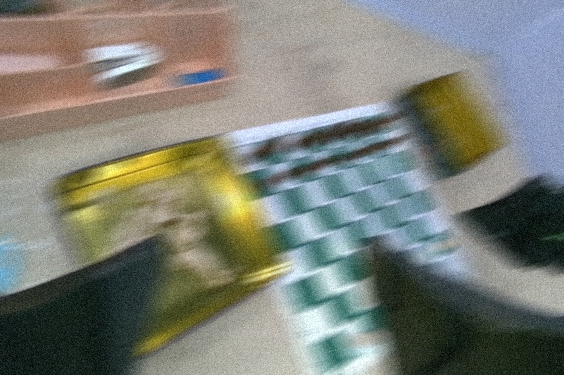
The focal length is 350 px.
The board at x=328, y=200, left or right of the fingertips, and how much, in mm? 66 millimetres to the right.
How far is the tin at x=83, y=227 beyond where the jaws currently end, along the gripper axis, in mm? 111 millimetres.
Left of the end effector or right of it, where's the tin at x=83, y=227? Left.
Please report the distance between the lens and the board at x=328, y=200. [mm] 484 millimetres.
